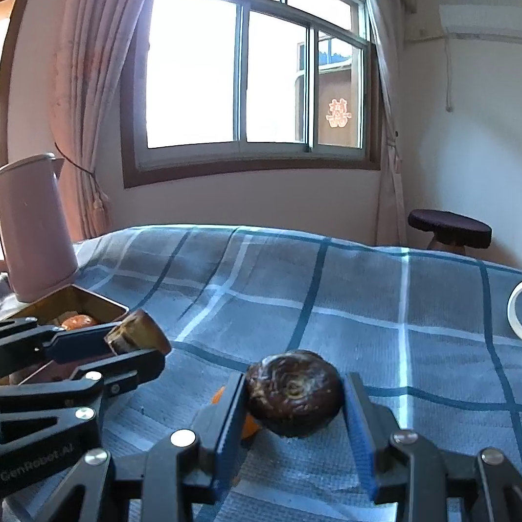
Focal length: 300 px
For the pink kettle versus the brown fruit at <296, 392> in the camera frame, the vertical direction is up.
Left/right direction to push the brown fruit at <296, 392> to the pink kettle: left.
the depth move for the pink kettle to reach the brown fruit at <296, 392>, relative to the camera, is closer
